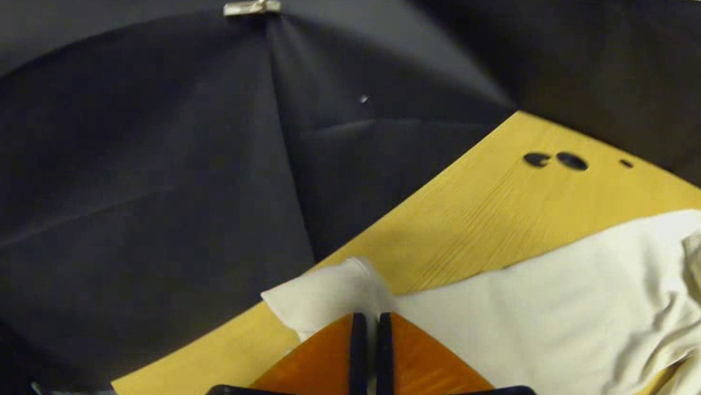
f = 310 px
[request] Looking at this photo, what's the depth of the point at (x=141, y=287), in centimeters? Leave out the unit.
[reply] 48.4
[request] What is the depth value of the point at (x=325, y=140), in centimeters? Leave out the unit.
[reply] 57.3
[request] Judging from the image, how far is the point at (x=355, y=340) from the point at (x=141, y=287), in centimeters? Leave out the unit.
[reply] 58.0
